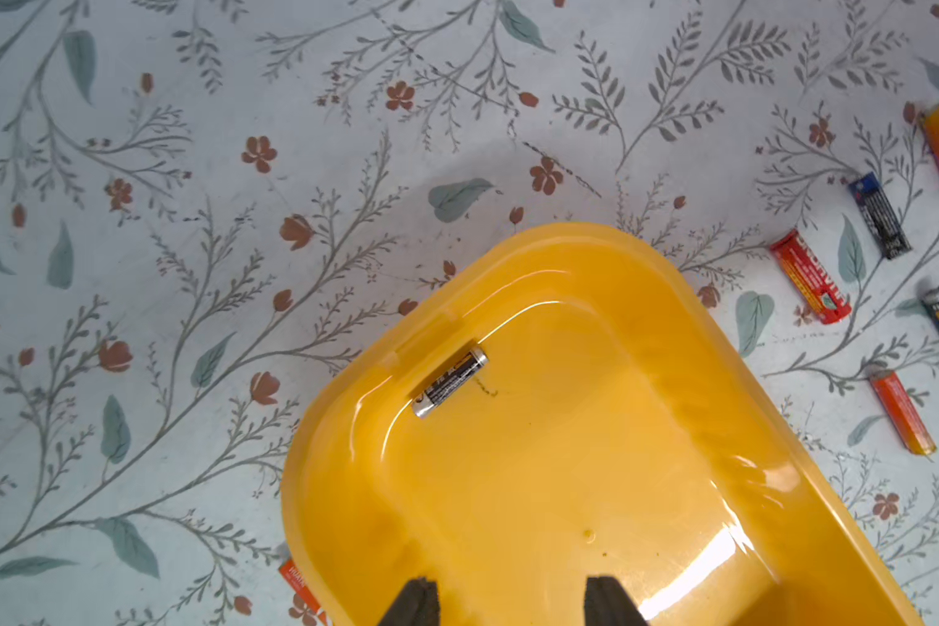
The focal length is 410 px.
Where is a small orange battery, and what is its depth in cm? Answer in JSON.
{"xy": [894, 397], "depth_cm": 20.6}
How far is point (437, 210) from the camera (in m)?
0.203
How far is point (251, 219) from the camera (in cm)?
20.1
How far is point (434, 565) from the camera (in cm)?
19.7
